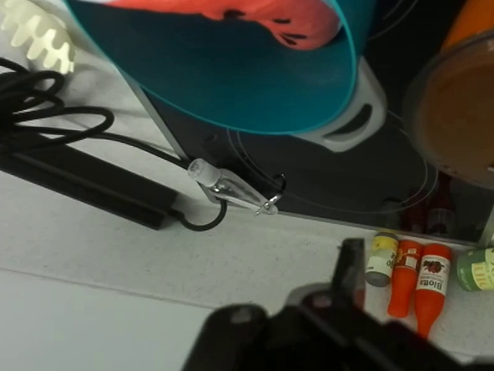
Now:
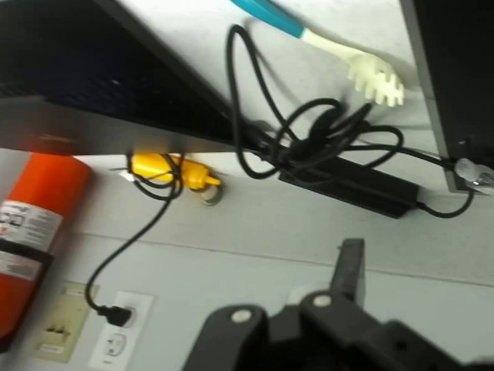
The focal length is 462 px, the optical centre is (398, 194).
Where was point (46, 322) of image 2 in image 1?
out of view
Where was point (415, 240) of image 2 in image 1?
[173, 257]
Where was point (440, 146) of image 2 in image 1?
[170, 139]
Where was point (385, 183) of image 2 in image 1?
[131, 185]
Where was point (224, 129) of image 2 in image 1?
out of view
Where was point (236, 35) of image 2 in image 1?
out of view
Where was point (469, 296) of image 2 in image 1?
hidden
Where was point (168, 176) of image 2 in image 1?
out of view
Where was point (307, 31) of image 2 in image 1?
out of view
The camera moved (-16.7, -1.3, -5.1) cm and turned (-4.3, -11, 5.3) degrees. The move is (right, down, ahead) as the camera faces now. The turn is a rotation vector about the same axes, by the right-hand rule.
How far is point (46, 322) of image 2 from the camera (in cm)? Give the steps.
Same point in image 1: out of view, so can't triangulate
Depth by eye ≈ 70.6 cm
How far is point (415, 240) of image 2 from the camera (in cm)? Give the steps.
Same point in image 1: (173, 257)
Lens distortion: small
Without the rotation = (173, 257) rotated by (4.3, 11, -5.3) degrees = (280, 234)
Disparity in x = 280 - 415 = -135 px
Pixels from centre = 280 - 398 = -118 px
Depth = (focal length · move right - pixels from centre · move ahead) / disparity = (462 · (-16.7) - (-118) · (-5.1)) / (-135) = (-7715.4 - 601.8) / (-135) = -8317.2 / (-135) = 61.6 cm
